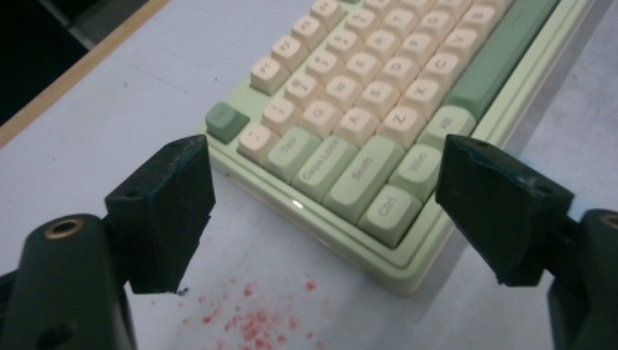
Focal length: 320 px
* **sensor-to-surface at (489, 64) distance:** 14.7 centimetres.
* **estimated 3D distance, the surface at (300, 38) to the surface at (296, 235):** 11.5 centimetres.
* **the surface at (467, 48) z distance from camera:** 15.4 centimetres.
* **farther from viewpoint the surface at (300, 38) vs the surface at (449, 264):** The surface at (300, 38).
